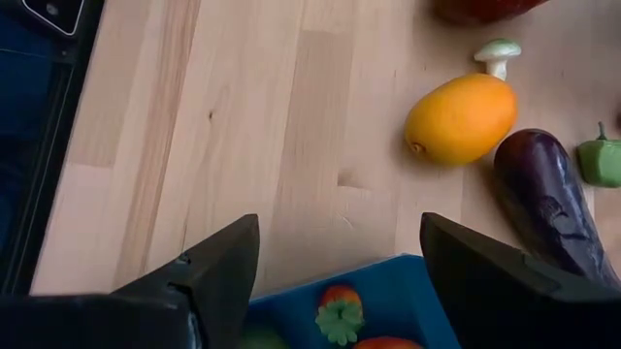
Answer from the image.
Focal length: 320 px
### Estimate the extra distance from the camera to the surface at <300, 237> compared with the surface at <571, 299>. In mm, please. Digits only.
188

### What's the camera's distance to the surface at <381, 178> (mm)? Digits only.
242

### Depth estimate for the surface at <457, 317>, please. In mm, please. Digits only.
84

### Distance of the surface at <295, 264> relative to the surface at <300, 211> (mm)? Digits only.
39

